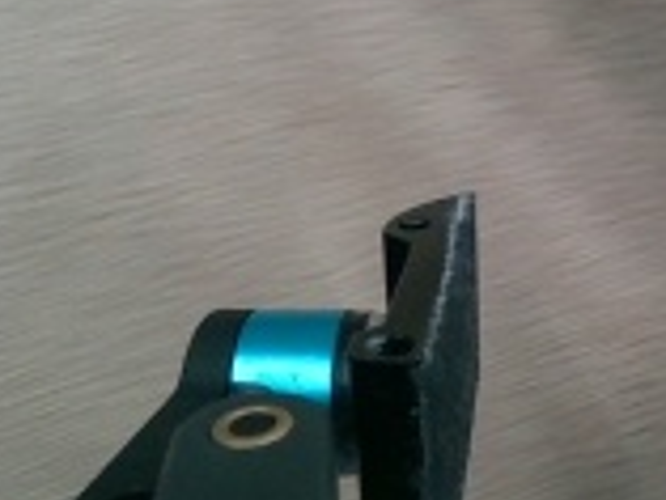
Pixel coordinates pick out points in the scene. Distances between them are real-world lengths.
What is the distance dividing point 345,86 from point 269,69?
1.6 centimetres

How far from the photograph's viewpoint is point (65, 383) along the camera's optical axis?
0.168 meters

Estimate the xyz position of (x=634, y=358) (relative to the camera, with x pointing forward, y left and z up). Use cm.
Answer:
(15.3, -5.2, -1.9)

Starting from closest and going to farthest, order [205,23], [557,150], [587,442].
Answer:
[587,442]
[557,150]
[205,23]

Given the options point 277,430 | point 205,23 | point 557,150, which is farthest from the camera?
point 205,23

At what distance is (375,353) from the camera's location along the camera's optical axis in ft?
0.249

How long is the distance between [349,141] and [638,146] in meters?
0.057

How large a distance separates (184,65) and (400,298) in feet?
0.418

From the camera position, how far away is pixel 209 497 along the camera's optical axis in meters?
0.063

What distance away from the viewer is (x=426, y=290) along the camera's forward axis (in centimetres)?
8.4

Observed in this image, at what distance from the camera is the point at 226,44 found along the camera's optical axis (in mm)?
200

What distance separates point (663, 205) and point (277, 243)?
7.2cm

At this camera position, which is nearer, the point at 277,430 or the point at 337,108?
the point at 277,430

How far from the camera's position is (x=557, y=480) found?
146mm

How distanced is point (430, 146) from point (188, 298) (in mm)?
53

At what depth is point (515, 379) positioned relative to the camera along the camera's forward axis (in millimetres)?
155

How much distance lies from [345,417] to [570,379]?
0.085 metres

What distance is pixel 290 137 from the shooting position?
0.611 ft

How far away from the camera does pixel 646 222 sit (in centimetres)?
16.6

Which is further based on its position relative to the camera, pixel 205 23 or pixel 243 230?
pixel 205 23

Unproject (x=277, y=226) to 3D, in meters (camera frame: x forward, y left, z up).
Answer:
(0.177, 0.009, 0.004)

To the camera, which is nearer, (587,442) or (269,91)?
(587,442)

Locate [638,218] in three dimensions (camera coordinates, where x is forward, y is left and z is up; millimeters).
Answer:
(166, -57, 6)
